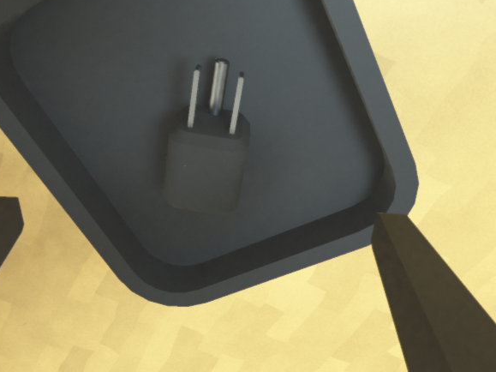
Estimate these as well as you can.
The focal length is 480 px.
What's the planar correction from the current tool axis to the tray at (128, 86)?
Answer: 3.0 cm to the left, 0.6 cm up.
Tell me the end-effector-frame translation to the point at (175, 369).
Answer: 2.2 cm to the left, 13.8 cm down, 6.9 cm forward.
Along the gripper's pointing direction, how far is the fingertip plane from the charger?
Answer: 3.9 cm.
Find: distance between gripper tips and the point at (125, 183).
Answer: 8.2 cm.
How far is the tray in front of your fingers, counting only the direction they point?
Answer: 6.8 cm.
